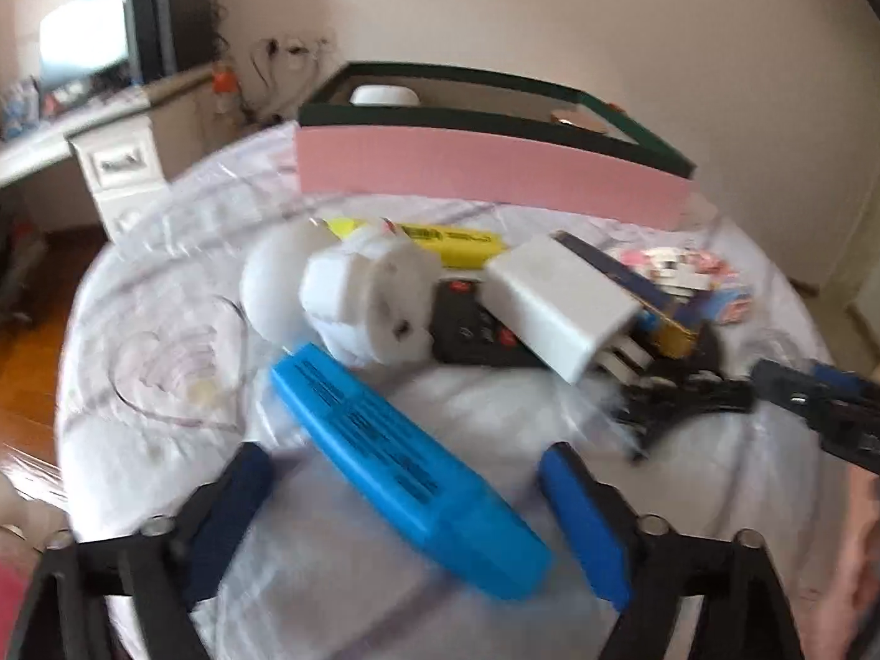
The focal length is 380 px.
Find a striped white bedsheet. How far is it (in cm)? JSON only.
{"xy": [175, 281], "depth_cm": 16.1}
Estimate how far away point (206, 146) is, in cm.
95.9
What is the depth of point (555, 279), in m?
0.12
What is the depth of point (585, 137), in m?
0.19
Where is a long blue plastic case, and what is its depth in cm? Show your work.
Pixel: (404, 469)
Edges: (377, 511), (436, 441)
Size in pixels = √((436 - 377)² + (511 - 441)²) = 92 px
True size ≈ 2.3 cm
Distance from the camera = focal length × true size / size in pixels = 380 × 2.3 / 92 = 9.5 cm
